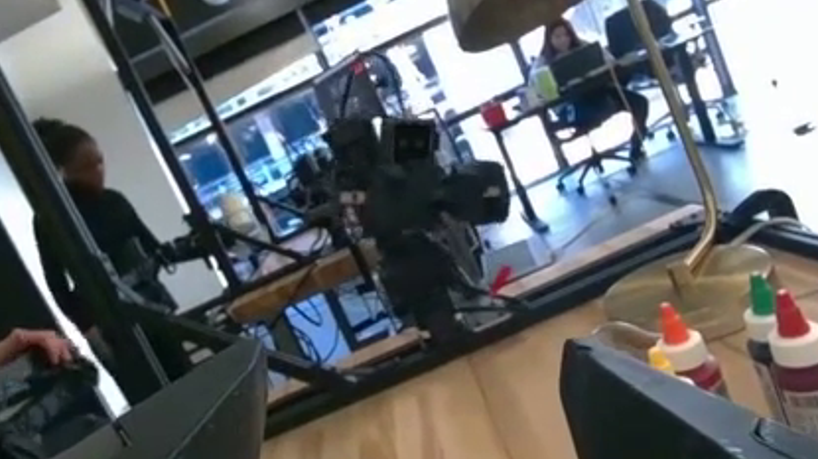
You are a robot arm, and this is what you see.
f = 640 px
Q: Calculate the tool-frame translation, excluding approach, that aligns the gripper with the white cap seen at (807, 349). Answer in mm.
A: The gripper should go 224mm right and 105mm down.
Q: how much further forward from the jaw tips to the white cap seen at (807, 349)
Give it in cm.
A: 20.8cm or so.
